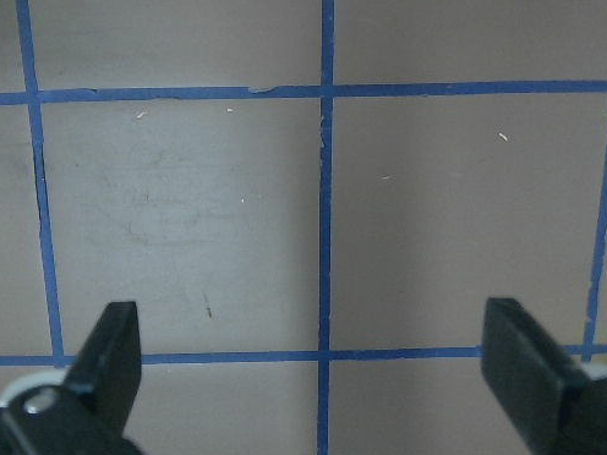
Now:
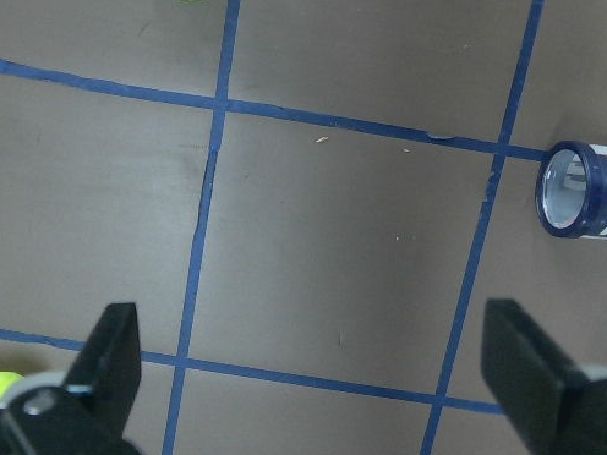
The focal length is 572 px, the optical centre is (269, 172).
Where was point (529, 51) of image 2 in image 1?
out of view
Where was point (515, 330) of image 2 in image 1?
on the gripper
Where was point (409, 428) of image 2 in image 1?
[301, 388]
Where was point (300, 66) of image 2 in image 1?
[102, 44]
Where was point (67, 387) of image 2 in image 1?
on the gripper
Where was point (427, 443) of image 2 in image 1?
[323, 399]
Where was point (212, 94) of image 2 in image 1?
[22, 89]
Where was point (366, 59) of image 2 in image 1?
[167, 24]
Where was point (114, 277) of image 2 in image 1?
out of view
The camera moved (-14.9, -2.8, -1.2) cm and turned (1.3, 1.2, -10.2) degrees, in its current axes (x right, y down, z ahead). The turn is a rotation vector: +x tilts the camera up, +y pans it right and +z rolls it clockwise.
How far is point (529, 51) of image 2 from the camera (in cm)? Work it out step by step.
Match in image 1: out of view, so can't triangulate
Estimated depth ~ 46.7 cm
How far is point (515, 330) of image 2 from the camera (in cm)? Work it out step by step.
Match in image 1: it moves with the camera, so can't triangulate
Estimated depth ~ 12.5 cm
